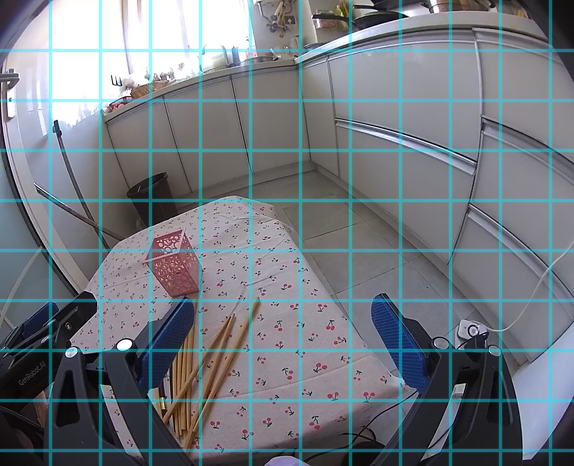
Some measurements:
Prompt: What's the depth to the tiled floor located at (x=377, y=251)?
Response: 77 centimeters

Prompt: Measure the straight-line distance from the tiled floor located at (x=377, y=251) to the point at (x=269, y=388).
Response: 66 centimeters

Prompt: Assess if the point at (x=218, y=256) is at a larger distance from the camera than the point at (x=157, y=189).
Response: no

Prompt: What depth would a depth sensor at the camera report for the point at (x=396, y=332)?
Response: 8 centimeters

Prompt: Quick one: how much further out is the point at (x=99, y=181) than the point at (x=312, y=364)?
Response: 55 centimeters

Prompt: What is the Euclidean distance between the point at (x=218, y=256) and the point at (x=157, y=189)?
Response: 76 centimeters

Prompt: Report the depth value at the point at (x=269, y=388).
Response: 23 centimeters

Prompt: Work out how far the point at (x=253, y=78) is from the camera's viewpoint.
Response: 102 centimeters

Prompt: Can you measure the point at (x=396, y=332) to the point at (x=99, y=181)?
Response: 126 centimeters

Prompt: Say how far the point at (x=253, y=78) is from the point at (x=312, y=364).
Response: 133 centimeters

